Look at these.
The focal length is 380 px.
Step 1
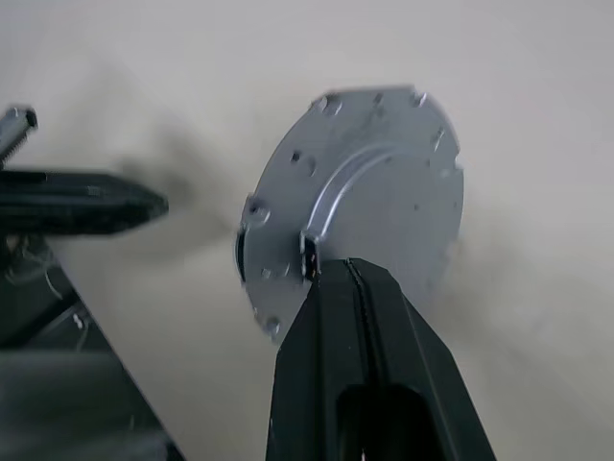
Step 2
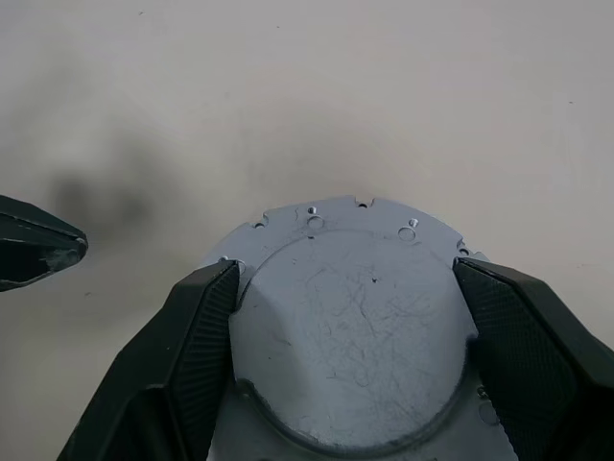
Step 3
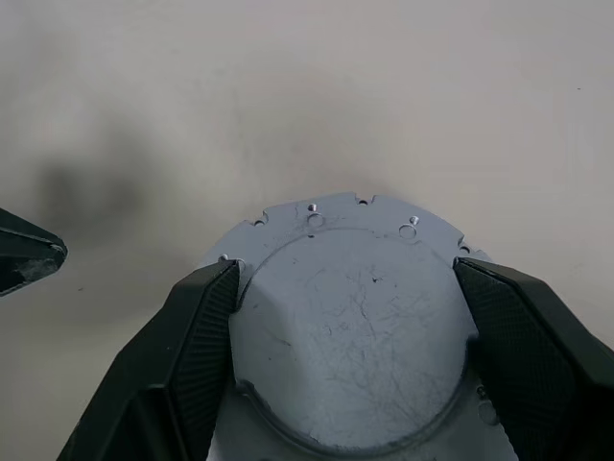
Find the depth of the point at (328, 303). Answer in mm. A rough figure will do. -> 89mm
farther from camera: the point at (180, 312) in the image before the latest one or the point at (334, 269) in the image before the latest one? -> The point at (334, 269) in the image before the latest one
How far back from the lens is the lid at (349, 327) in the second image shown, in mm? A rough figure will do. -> 85mm
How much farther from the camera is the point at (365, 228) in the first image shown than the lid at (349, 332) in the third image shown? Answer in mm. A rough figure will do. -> 22mm
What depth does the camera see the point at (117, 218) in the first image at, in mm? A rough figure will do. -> 183mm
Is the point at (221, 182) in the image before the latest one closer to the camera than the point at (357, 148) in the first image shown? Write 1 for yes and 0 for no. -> 0
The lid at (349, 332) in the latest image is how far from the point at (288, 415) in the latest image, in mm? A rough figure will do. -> 21mm
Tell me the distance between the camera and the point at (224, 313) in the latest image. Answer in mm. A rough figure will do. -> 85mm
